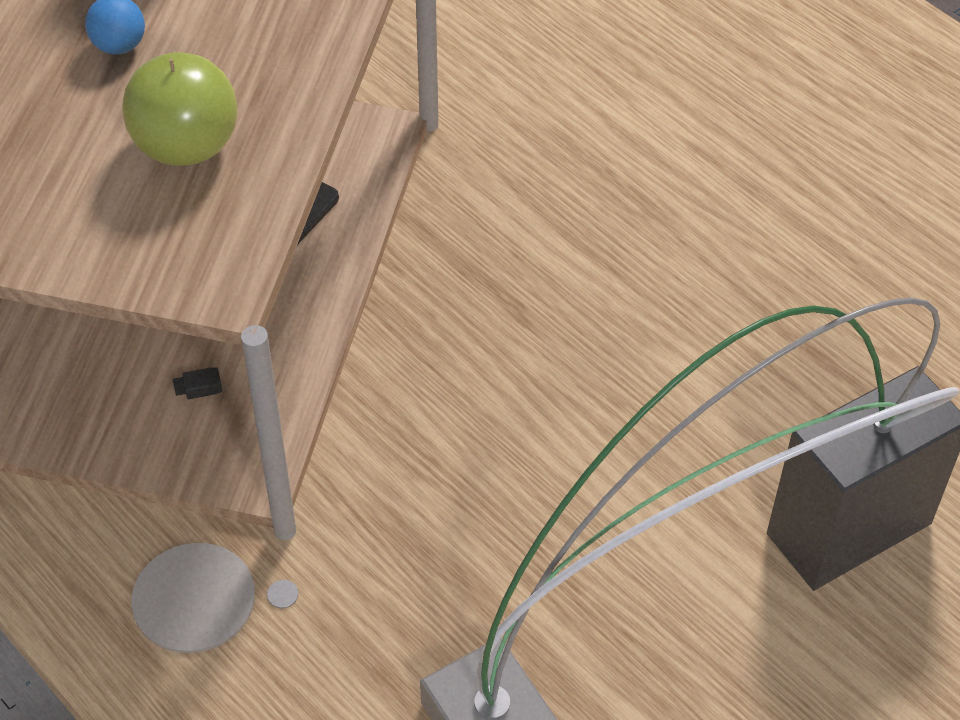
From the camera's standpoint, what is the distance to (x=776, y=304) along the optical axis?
1488 mm

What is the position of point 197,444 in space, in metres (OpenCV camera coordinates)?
(-0.219, 0.065, 1.384)

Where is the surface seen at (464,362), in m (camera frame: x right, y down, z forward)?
(-0.013, 0.002, 1.450)

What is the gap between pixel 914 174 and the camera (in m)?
1.577

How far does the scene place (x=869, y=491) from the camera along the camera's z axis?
4.064 ft

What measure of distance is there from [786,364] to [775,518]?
17.1 cm

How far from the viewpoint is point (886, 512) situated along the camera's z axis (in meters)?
1.287

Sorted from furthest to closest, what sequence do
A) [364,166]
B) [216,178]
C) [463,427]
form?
[364,166] → [463,427] → [216,178]

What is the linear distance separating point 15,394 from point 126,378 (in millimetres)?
87

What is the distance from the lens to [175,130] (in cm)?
120.0

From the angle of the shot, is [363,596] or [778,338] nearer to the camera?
[363,596]

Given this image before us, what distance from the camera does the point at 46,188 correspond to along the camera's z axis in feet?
4.060

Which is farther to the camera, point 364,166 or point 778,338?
point 364,166

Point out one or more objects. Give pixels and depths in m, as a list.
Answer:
- plug [198, 383]: 1.402 m
- coin [282, 594]: 1.318 m

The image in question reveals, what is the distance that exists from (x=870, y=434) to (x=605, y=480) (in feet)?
0.748

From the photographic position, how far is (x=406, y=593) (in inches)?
52.03

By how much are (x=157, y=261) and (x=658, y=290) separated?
0.472 metres

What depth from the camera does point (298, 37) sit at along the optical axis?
133.0 centimetres
